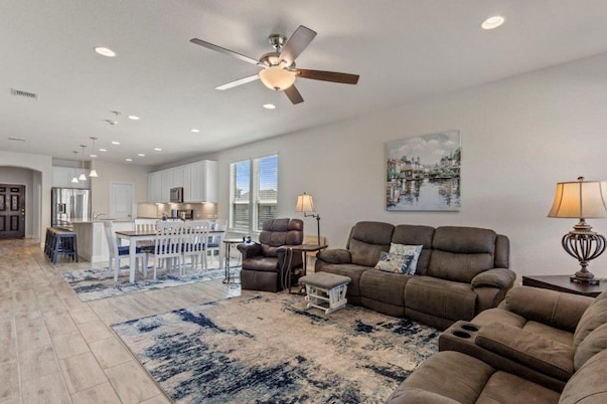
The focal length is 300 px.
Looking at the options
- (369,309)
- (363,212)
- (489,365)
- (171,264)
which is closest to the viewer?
(489,365)

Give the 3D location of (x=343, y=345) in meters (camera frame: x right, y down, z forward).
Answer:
(0.36, 1.27, 2.64)

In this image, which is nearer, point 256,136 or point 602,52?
point 602,52

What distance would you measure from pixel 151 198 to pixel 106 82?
24.2 feet

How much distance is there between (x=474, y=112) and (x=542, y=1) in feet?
5.14

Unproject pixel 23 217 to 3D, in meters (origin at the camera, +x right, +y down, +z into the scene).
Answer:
(-10.24, 0.57, 11.26)

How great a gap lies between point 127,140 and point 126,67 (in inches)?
155

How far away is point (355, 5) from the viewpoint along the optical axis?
2141 mm

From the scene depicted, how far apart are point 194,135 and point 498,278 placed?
5.55 m

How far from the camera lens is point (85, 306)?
12.2 feet

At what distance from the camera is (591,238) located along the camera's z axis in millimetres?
2474

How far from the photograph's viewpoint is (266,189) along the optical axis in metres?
6.45

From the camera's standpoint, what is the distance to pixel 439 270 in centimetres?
342

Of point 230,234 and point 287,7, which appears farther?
point 230,234

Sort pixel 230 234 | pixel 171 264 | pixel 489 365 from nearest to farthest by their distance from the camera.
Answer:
pixel 489 365 → pixel 171 264 → pixel 230 234

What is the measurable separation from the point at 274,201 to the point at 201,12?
4246 mm

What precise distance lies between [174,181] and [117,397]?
25.0ft

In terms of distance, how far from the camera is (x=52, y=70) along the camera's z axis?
3.25m

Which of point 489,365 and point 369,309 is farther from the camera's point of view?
point 369,309

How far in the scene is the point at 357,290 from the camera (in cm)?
360

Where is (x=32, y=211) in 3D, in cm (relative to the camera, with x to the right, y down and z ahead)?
(-994, 35, 1129)

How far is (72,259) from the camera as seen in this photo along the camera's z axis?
6.72 meters

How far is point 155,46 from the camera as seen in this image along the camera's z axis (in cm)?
274
